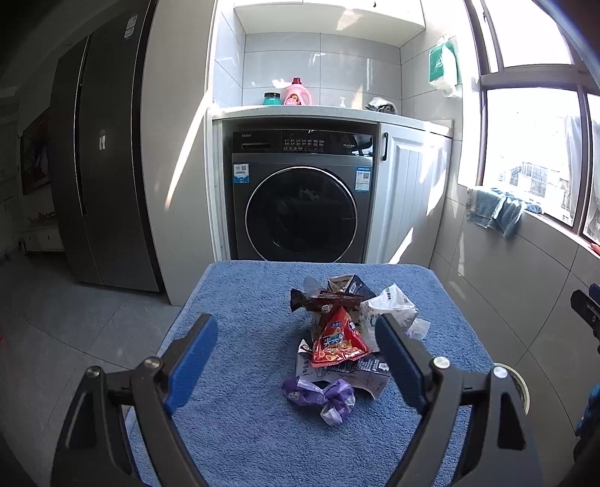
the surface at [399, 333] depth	4 in.
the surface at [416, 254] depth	44 in.
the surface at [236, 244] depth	42 in.
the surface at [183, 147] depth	30 in.
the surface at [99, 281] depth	44 in.
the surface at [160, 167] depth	31 in.
